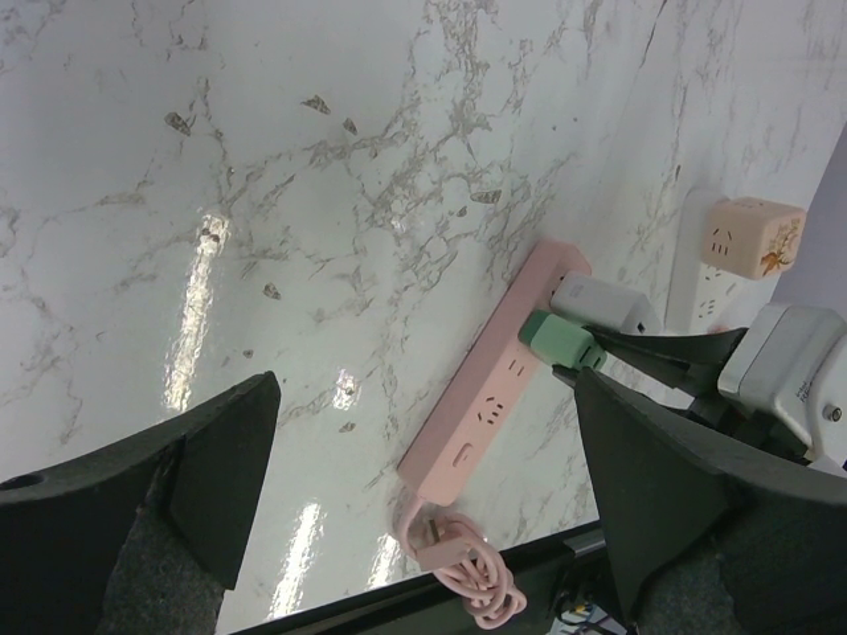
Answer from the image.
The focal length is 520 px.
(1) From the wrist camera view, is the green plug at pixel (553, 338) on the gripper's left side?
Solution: no
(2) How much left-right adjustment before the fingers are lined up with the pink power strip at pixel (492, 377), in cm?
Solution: 4.3 centimetres to the right
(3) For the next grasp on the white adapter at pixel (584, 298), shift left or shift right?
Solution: right
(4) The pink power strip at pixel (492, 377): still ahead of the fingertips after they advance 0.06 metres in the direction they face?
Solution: yes
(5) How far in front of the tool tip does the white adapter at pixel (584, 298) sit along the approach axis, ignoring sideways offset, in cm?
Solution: 15.0 centimetres
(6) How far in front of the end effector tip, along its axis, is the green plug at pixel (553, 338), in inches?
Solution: 4.9 inches
